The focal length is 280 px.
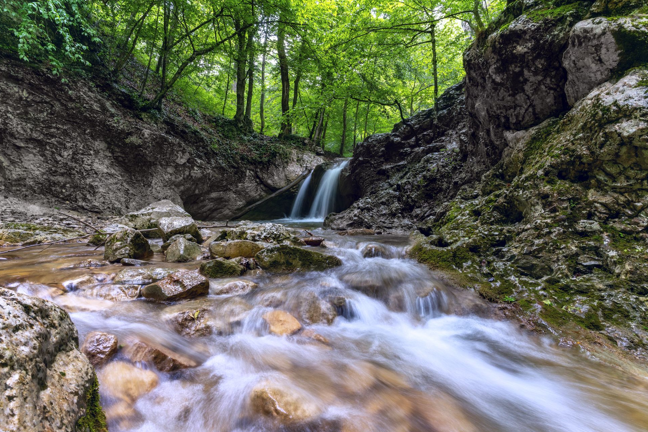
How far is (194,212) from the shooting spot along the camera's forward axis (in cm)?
1152

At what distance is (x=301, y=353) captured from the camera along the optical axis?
9.36 feet

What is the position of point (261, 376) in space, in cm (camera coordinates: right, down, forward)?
(-55, 139, 242)

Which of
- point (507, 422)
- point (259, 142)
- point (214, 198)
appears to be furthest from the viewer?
point (259, 142)

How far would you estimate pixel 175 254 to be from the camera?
17.3 ft

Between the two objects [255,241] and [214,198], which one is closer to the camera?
[255,241]

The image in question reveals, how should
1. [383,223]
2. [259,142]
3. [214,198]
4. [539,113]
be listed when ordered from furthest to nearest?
[259,142], [214,198], [383,223], [539,113]

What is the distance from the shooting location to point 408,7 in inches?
335

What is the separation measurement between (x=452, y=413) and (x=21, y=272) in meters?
5.52

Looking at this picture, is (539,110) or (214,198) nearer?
(539,110)

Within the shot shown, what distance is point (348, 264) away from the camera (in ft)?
17.9

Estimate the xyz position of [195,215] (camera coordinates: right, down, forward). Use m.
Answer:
(-5.33, 0.00, 11.60)

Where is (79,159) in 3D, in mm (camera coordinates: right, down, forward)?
(-7103, -1634, 8120)

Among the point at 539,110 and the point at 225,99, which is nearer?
the point at 539,110

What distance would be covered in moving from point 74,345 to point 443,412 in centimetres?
253

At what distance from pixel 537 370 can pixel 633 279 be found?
4.76 feet

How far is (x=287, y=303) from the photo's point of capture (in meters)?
3.80

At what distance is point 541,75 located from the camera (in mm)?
5037

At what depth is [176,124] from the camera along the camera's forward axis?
35.8 ft

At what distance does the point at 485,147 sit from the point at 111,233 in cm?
853

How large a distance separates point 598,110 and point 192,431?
5.64 meters

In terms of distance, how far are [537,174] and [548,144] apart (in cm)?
65

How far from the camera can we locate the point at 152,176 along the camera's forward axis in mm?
9759
